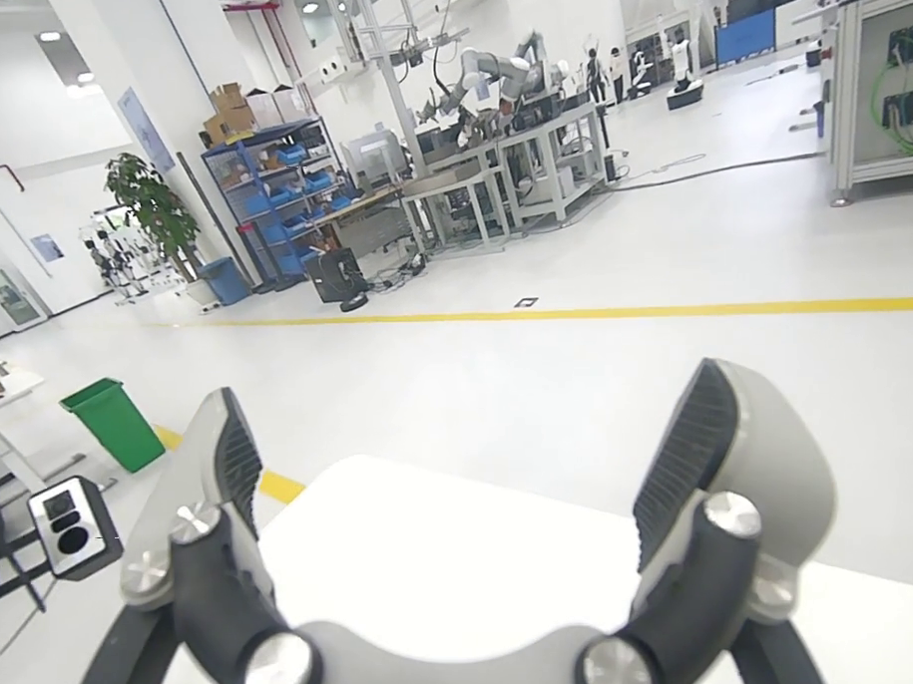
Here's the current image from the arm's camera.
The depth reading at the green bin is 7 ft.
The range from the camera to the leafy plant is 15 ft.
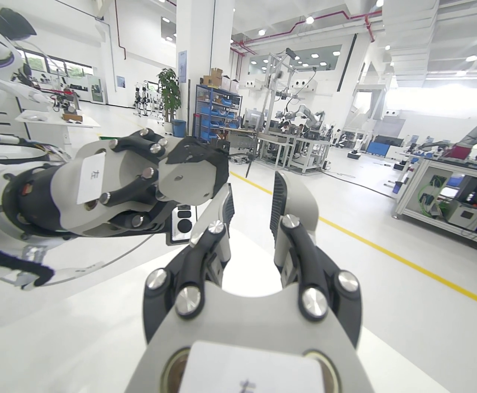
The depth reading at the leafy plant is 15 ft.
